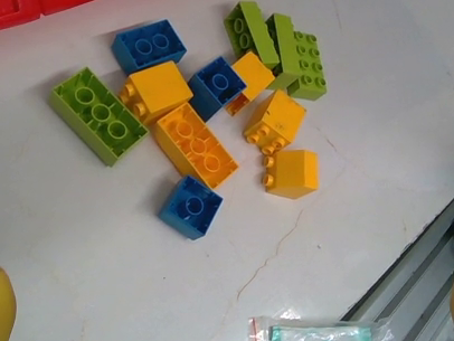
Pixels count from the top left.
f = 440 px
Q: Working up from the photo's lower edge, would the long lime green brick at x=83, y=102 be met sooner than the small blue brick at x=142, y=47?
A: yes
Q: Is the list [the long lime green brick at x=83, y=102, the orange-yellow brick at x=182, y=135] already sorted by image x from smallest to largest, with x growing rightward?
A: yes
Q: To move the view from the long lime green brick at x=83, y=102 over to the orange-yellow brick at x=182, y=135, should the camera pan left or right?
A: right
